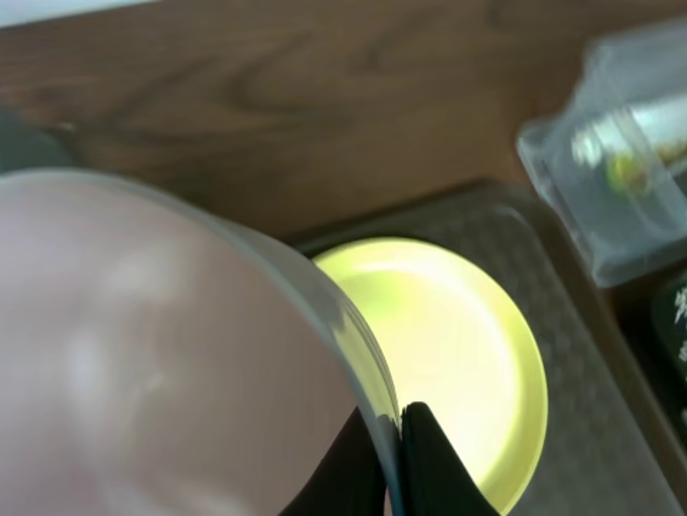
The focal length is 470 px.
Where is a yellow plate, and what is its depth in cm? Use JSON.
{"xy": [441, 314], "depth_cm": 31.5}
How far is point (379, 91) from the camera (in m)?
0.37
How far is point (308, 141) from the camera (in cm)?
34.7
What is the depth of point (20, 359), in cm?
10.6
